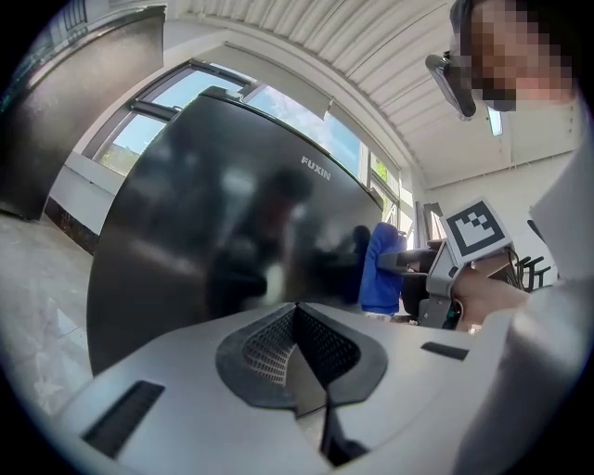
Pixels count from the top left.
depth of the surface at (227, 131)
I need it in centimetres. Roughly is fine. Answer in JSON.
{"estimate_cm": 14}
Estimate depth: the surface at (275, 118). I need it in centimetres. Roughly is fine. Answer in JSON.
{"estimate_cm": 17}
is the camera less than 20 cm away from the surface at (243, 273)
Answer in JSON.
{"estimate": true}
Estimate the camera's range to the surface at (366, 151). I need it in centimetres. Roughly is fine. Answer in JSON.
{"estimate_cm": 173}
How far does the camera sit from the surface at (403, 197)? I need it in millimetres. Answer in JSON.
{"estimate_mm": 2001}
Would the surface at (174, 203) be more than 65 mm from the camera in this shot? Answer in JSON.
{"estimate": true}
